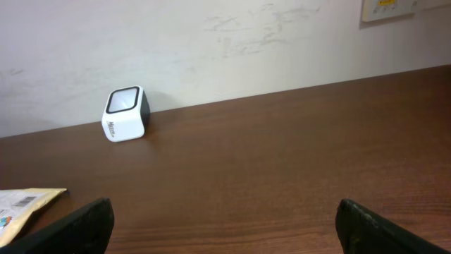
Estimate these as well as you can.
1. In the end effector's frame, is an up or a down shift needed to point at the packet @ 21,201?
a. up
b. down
b.
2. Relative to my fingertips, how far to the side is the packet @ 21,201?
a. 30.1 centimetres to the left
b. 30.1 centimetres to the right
a.
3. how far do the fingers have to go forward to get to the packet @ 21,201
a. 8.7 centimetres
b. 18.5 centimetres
b.
